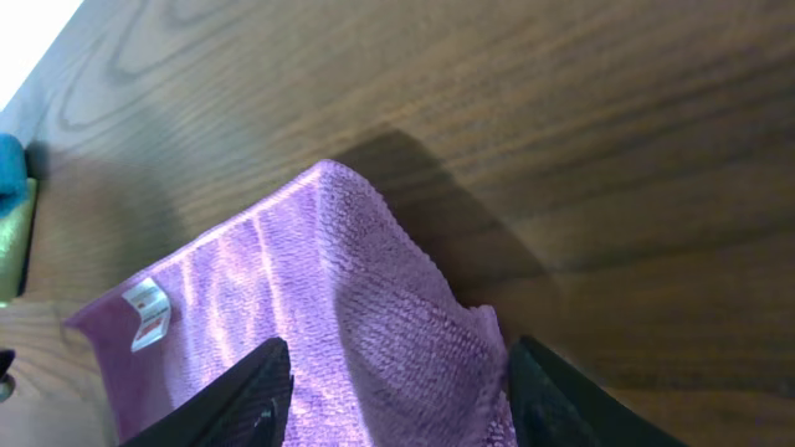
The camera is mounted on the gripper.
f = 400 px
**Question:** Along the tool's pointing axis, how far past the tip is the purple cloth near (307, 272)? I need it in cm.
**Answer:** 5.6 centimeters.

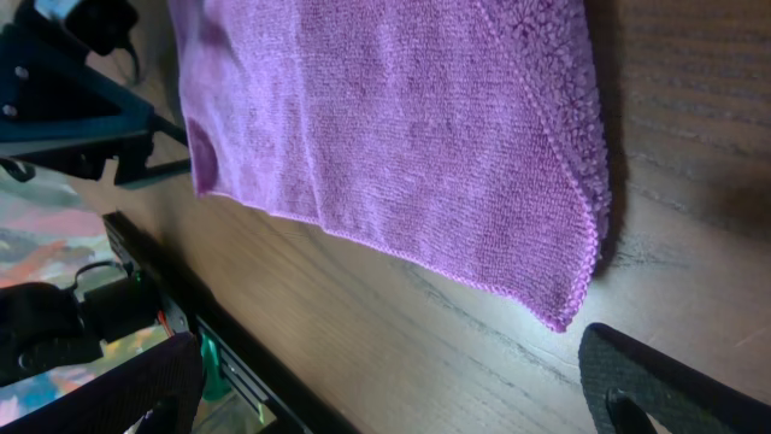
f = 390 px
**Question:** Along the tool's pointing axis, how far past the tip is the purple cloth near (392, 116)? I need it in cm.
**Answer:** 9.3 centimeters.

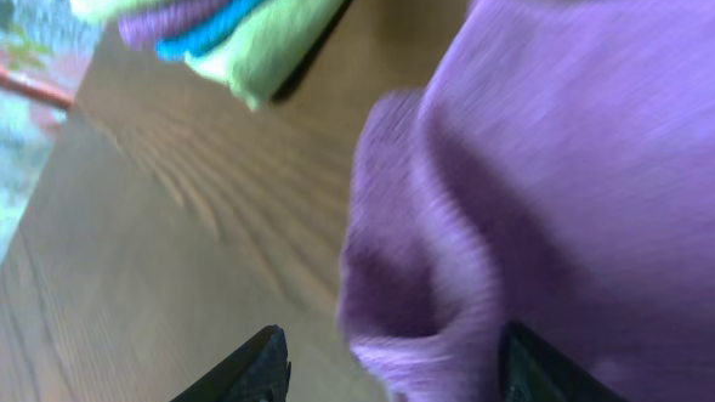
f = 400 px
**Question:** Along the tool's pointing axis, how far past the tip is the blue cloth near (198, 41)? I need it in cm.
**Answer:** 18.9 centimeters.

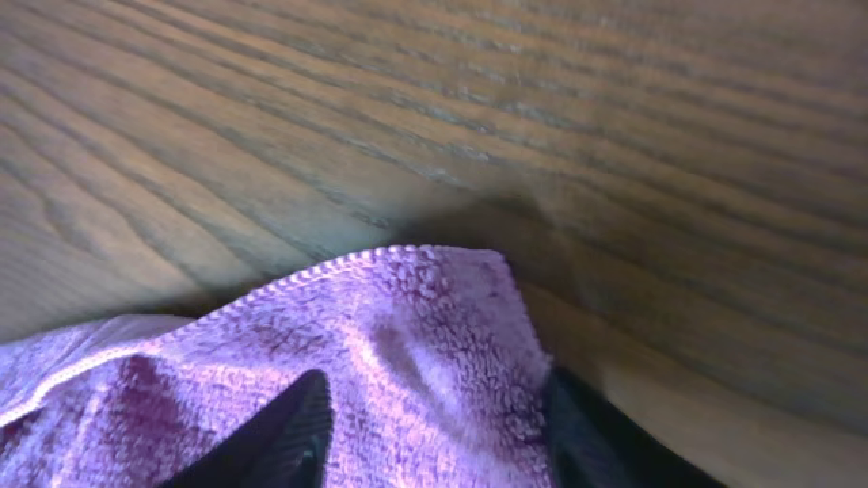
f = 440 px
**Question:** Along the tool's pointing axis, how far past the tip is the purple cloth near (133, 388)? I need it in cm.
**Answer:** 3.5 centimeters.

